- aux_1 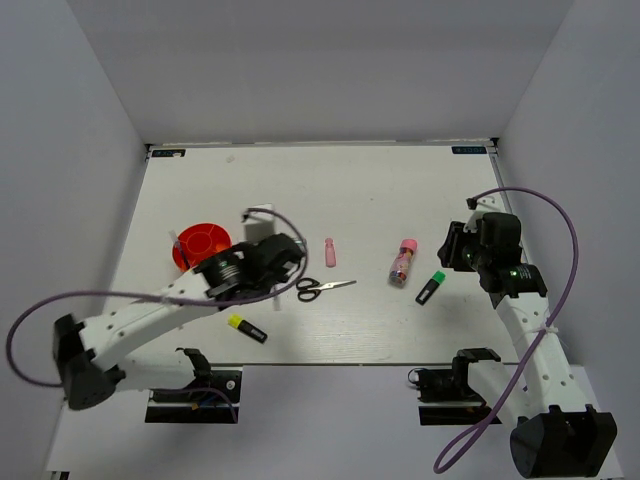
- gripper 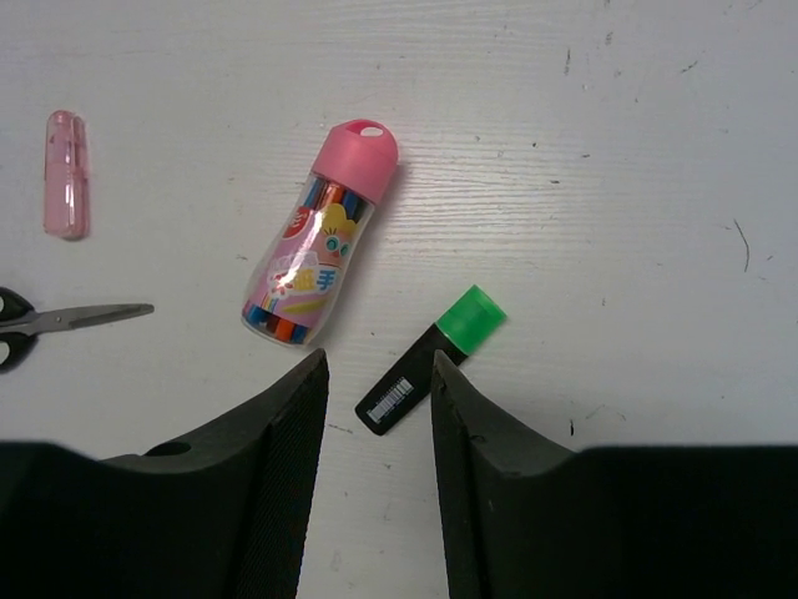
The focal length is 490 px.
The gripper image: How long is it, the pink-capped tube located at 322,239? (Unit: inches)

5.3 inches

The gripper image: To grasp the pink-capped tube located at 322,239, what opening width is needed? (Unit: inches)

1.5 inches

